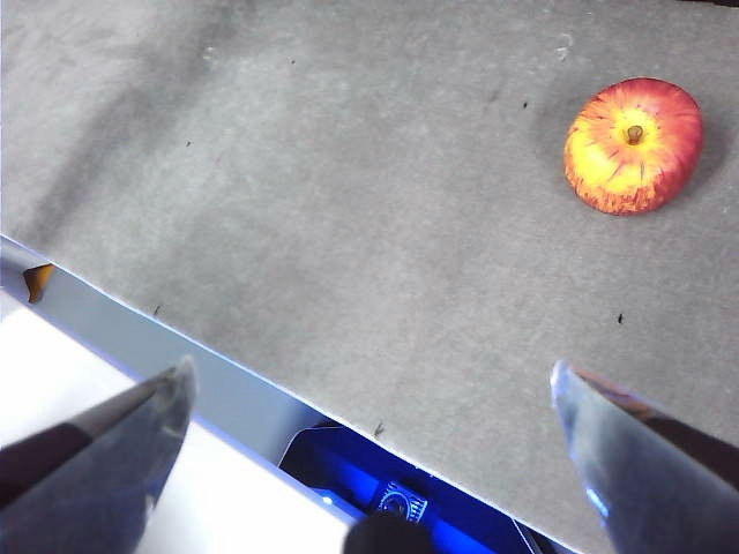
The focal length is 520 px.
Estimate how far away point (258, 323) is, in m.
0.393
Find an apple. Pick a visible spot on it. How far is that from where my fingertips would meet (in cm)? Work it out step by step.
Where the fingertips would meet: at (378, 375), depth ≈ 13.4 cm
Apple: at (635, 139), depth ≈ 27.6 cm
Forward = object depth − fingertip depth = 27.6 − 13.4 = 14.2 cm
Right of the fingertips ≈ 13.6 cm
Down from the fingertips ≈ -9.8 cm
Total distance = √(forward² + right² + down²) = √(14.2² + 13.6² + (-9.8)²) = 22.0 cm
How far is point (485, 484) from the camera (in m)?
0.305
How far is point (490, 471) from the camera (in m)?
0.306
